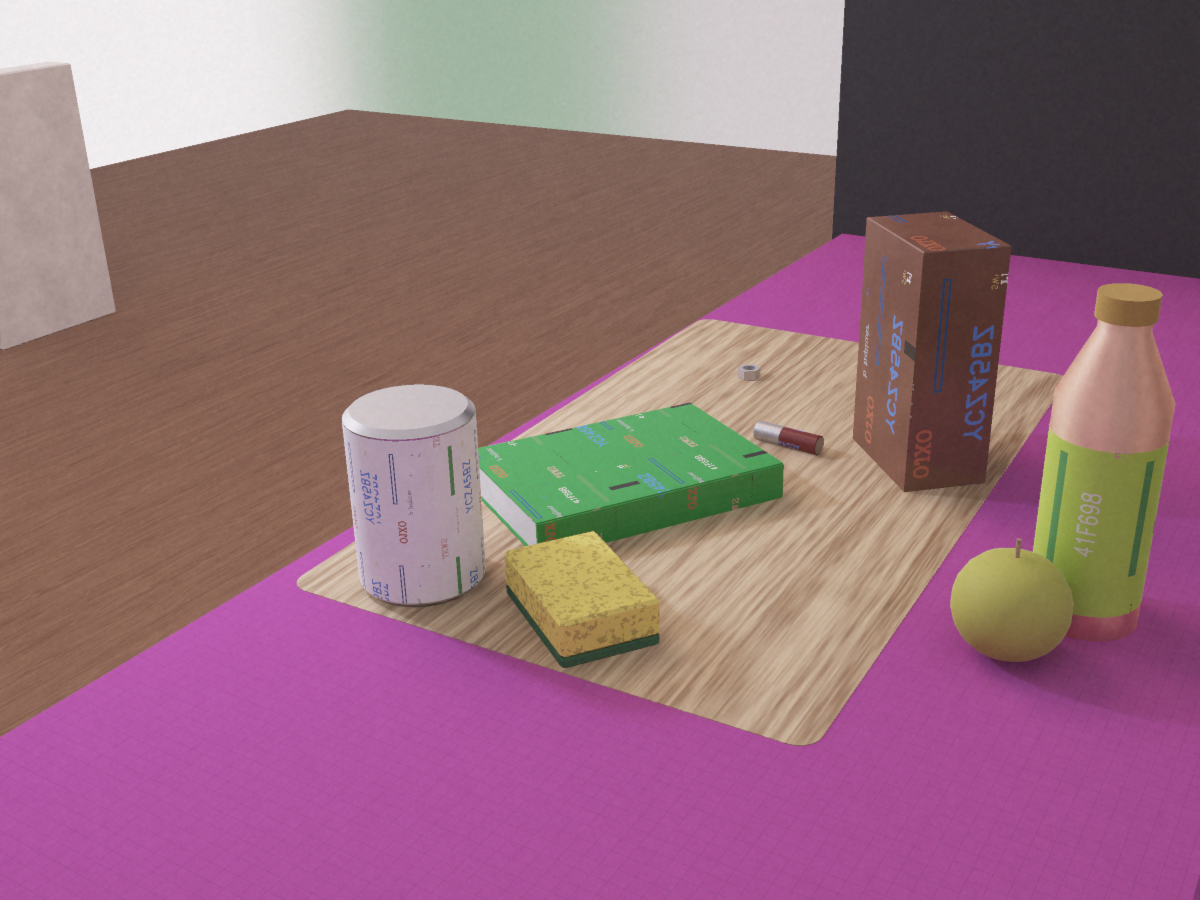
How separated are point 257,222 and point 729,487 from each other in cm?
412.9

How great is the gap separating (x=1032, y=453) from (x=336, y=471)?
198.8cm

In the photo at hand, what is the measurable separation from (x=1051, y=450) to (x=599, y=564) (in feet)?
0.814

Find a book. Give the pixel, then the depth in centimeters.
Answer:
(625, 476), 83.3 centimeters

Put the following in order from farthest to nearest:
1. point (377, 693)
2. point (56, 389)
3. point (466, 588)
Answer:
1. point (56, 389)
2. point (466, 588)
3. point (377, 693)

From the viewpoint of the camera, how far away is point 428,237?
4.416 m

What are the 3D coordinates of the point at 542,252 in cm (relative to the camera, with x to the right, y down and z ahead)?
(-18.7, -64.1, 421.4)

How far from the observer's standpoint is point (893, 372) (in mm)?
855

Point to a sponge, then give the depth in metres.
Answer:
[581,599], 0.688 metres

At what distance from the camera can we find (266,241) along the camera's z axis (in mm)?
4413

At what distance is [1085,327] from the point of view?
1.153 meters

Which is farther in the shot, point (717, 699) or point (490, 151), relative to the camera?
point (490, 151)

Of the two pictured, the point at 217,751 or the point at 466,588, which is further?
the point at 466,588

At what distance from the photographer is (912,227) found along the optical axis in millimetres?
845

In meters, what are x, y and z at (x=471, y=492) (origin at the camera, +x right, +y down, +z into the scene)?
(-0.072, 0.024, 0.728)

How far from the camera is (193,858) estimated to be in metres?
0.554

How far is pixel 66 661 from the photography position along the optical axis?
2.073m

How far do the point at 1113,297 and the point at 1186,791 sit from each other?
23.4 cm

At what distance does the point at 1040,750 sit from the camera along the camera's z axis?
1.999 feet
